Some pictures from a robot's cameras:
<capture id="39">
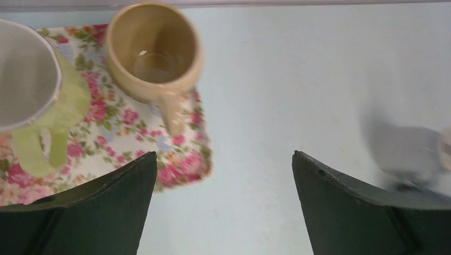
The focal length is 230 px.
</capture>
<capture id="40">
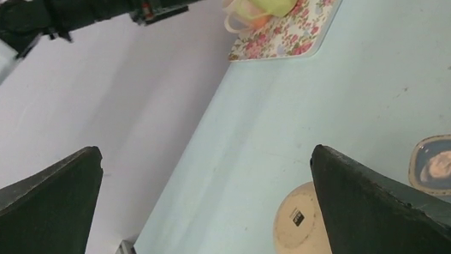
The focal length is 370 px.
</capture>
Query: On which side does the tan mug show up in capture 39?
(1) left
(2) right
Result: 1
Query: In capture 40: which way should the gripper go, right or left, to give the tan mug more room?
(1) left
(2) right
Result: 1
